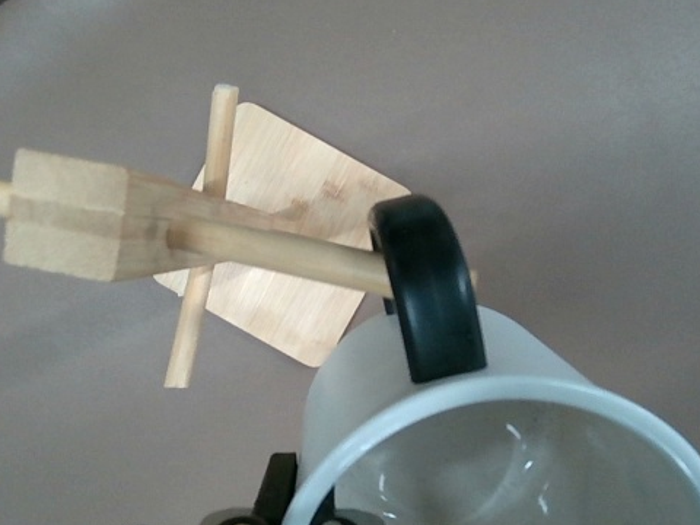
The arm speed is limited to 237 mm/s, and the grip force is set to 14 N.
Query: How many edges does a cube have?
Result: Twelve edges
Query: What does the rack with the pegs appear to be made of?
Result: It appears to be made of light-coloured wood.
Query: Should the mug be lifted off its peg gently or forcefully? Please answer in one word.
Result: Gently
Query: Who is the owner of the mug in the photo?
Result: The photo cannot tell.
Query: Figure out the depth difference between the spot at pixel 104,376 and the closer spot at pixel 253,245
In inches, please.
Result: about 12.6 inches
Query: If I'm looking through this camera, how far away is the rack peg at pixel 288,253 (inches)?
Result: about 5.4 inches
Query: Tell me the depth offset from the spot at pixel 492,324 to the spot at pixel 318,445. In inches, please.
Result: about -1.0 inches
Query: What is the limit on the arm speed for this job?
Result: 237 mm/s
